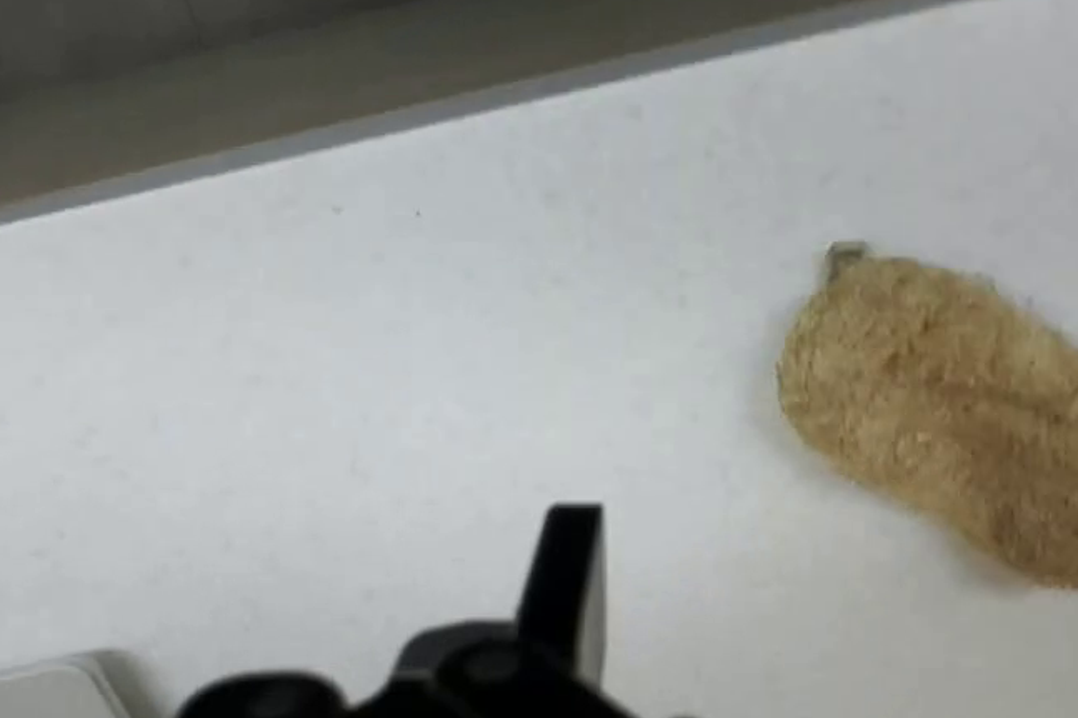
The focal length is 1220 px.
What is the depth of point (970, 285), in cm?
35.5
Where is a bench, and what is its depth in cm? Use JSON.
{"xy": [304, 397], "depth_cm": 39.0}
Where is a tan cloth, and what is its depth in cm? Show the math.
Location: (972, 422)
Edge pixels: (920, 514), (1036, 315)
Size in the image = sqrt((1036 - 920)^2 + (514 - 315)^2) = 230 px
Real size ≈ 7.4 cm
Distance from the camera = focal length * real size / size in the image = 1220 * 7.4 / 230 = 39.3 cm
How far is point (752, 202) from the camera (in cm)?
35.6
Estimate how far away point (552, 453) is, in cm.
39.6
